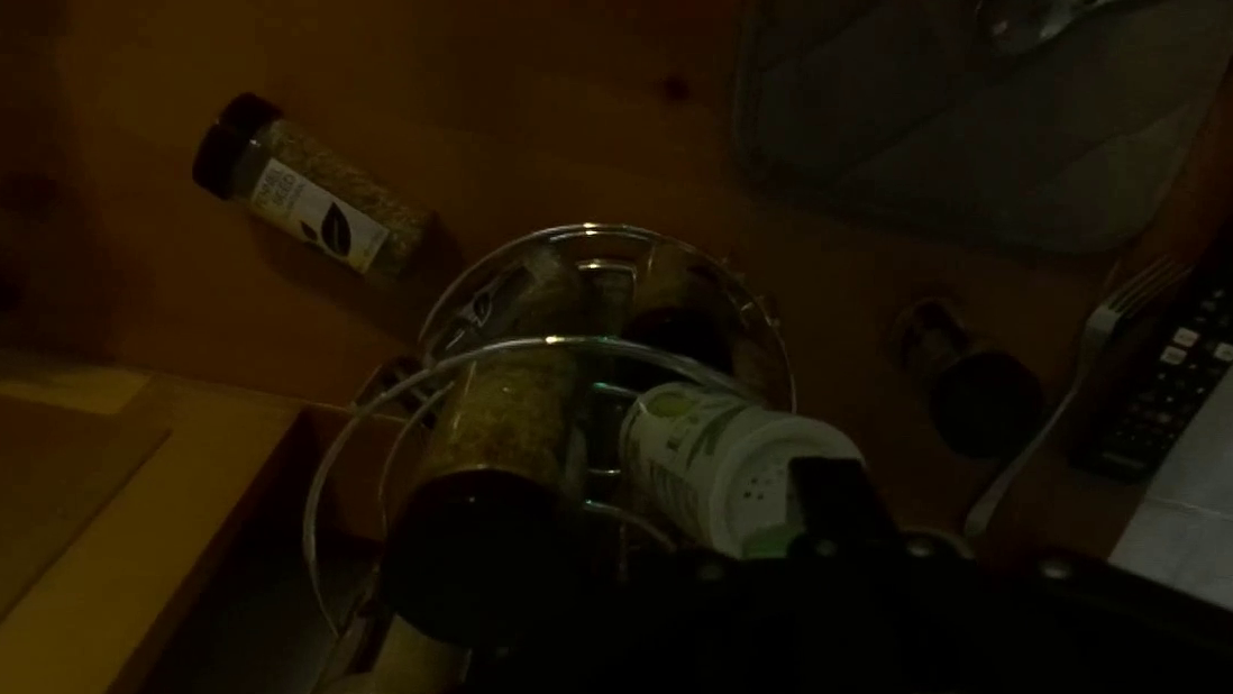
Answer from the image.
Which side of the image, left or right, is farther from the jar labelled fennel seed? Right.
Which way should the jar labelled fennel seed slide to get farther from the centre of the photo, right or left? Left.
